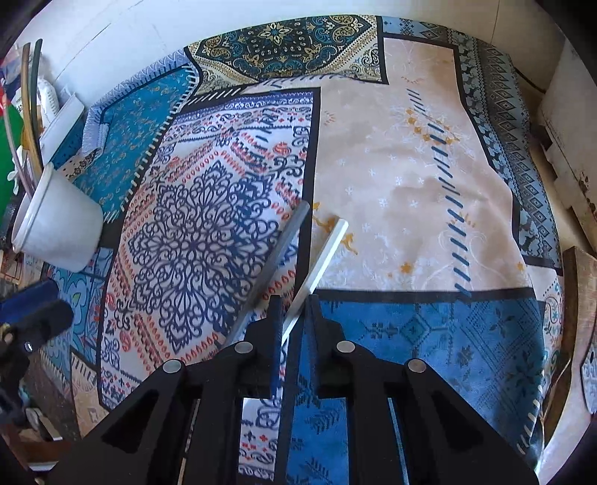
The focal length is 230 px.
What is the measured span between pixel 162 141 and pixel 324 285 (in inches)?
8.91

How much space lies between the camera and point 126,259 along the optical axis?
0.160m

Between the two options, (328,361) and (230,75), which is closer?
(328,361)

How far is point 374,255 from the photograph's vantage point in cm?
13.0

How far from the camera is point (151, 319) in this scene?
13.9cm

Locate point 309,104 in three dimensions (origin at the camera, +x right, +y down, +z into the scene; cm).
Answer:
(1.7, -13.3, 18.6)

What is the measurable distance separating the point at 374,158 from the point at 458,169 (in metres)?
0.070

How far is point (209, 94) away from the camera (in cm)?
22.5

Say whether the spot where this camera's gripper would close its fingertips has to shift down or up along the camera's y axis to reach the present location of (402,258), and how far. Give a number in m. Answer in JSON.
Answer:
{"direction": "up", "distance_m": 0.029}

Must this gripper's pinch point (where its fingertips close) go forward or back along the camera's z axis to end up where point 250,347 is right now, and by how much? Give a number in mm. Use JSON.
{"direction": "back", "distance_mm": 54}

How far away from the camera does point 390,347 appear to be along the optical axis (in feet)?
0.363

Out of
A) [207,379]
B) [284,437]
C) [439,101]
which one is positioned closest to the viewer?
[207,379]

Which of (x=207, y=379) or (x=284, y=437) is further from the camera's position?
(x=284, y=437)

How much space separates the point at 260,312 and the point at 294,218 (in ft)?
0.199

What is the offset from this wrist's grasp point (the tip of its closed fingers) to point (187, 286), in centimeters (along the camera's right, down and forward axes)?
(-7.1, -1.0, 1.4)

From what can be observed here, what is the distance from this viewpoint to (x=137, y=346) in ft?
0.437

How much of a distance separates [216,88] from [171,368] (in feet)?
0.972

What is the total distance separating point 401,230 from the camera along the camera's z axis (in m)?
0.132

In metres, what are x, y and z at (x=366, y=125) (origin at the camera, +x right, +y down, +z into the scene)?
(0.061, -0.099, 0.164)

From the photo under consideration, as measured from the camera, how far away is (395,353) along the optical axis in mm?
109

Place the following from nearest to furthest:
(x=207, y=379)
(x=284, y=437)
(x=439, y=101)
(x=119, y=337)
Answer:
(x=207, y=379)
(x=284, y=437)
(x=119, y=337)
(x=439, y=101)

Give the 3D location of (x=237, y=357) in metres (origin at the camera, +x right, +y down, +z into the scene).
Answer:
(-0.019, 0.038, 0.071)

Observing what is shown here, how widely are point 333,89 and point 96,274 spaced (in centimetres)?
29.2

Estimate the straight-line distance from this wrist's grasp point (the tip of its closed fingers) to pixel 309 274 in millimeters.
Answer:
22

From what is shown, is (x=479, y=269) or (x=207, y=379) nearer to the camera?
(x=207, y=379)

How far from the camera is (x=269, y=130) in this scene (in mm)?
179

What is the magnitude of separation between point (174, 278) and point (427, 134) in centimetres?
22.4
